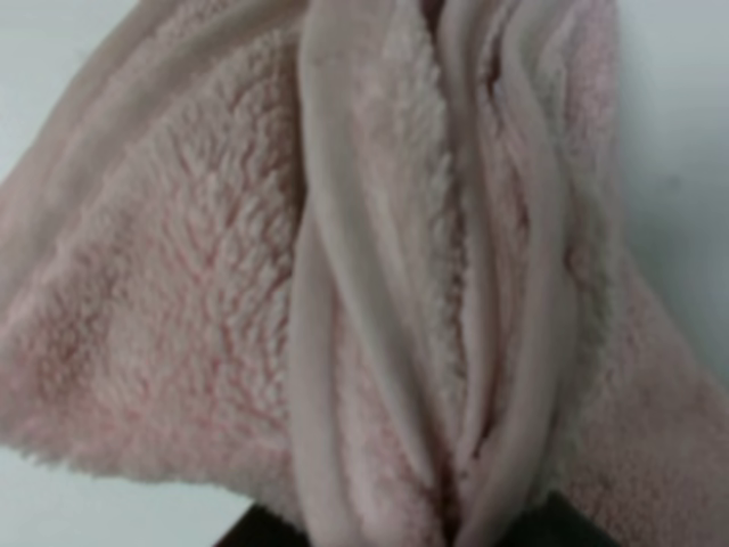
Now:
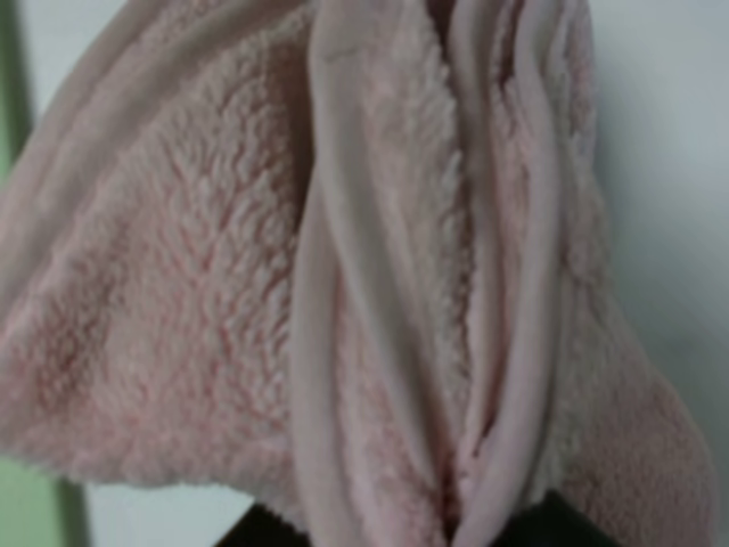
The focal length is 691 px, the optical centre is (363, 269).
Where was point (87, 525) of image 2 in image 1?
out of view
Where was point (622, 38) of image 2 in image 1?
out of view
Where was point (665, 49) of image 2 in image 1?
out of view
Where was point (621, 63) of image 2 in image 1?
out of view
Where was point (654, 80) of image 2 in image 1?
out of view
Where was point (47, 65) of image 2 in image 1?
out of view
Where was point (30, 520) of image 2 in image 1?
out of view
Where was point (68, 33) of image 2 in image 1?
out of view
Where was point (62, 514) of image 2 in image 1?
out of view
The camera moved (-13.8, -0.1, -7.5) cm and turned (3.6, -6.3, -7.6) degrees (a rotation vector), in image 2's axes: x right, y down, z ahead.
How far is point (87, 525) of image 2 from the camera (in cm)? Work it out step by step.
Match in image 1: out of view, so can't triangulate
Depth ≈ 29.5 cm
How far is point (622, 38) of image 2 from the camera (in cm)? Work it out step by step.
Match in image 1: out of view, so can't triangulate
Depth ≈ 29.4 cm
